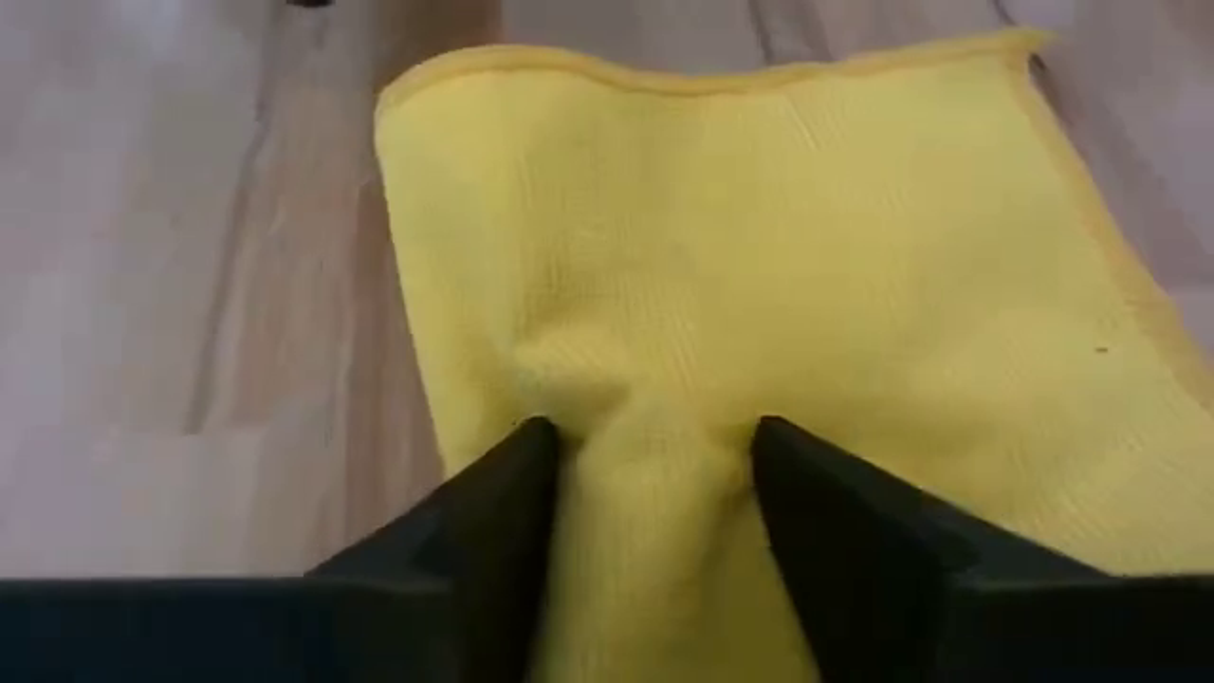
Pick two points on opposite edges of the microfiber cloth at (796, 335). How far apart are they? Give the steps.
Real size ~ 13.5 cm
Opposite edges: (432, 404), (1142, 271)
Size in pixels = sqrt((1142 - 432)**2 + (404 - 271)**2) = 722 px
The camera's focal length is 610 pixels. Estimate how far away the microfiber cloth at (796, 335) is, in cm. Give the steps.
Depth = focal length * real size / size in pixels = 610 * 13.5 / 722 = 11.4 cm
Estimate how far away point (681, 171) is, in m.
0.127
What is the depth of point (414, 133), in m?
0.122
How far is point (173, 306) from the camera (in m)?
0.117
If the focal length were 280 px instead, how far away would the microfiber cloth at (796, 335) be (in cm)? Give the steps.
Depth = focal length * real size / size in pixels = 280 * 13.5 / 722 = 5.2 cm
